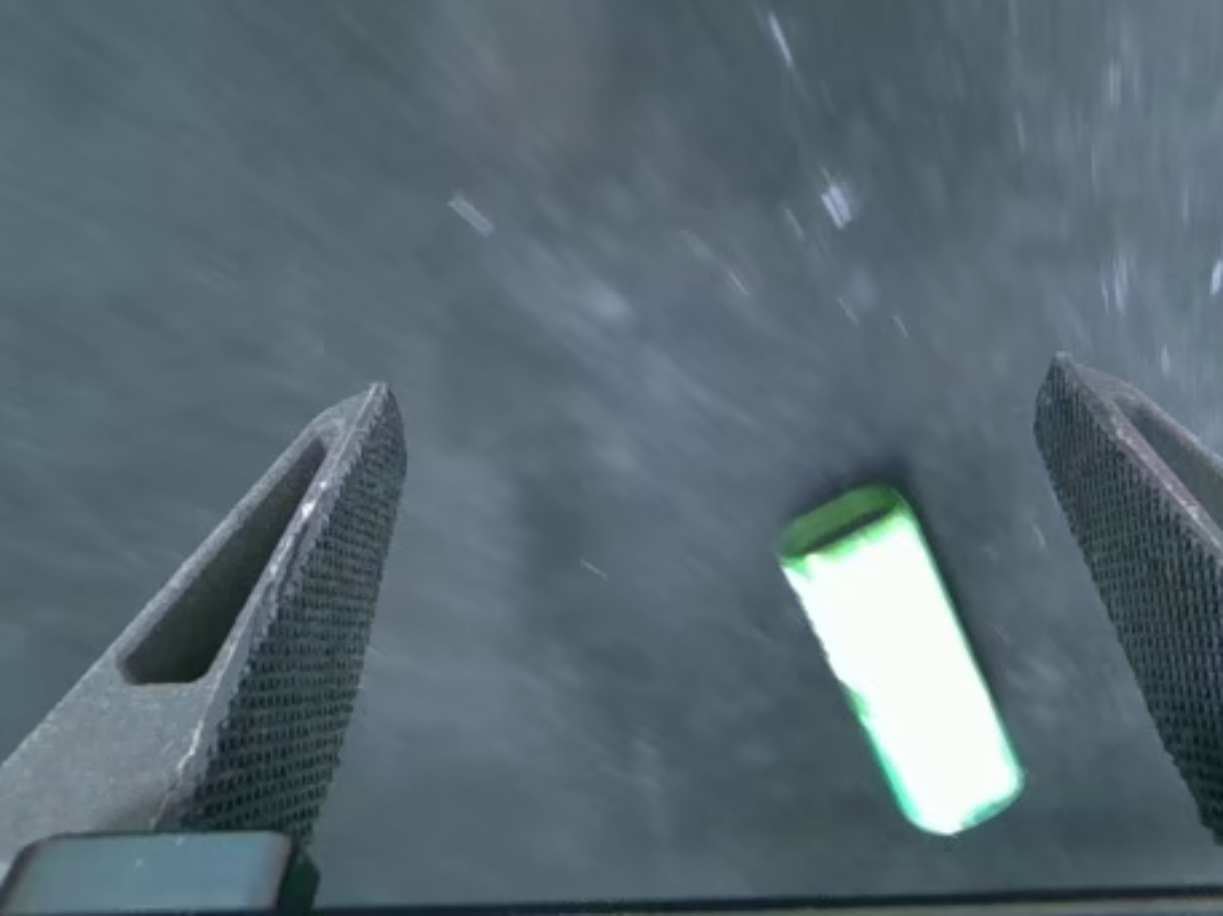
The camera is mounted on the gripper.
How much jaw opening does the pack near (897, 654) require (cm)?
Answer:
3.1 cm
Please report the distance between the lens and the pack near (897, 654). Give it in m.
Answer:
0.193 m
